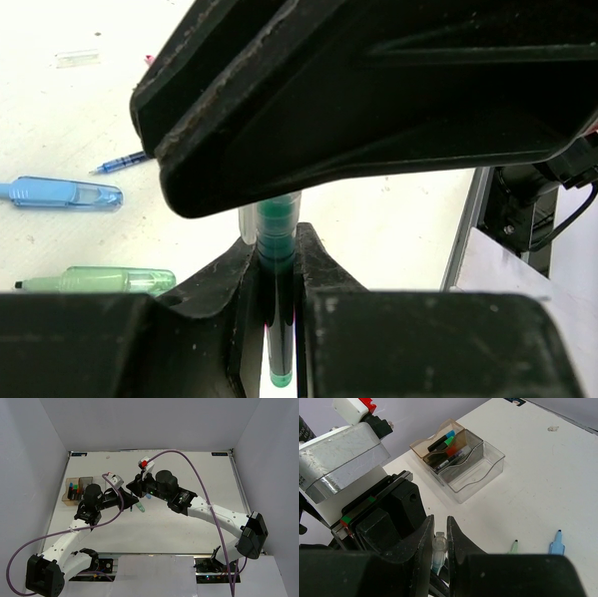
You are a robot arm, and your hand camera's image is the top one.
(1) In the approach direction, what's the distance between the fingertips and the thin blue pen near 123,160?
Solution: 17.4 cm
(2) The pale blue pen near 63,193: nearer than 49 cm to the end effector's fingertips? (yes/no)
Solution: yes
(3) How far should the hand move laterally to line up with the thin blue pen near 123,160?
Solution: 16.3 cm to the left
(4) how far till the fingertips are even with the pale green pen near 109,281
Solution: 5.6 cm
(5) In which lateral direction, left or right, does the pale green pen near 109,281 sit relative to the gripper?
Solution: left
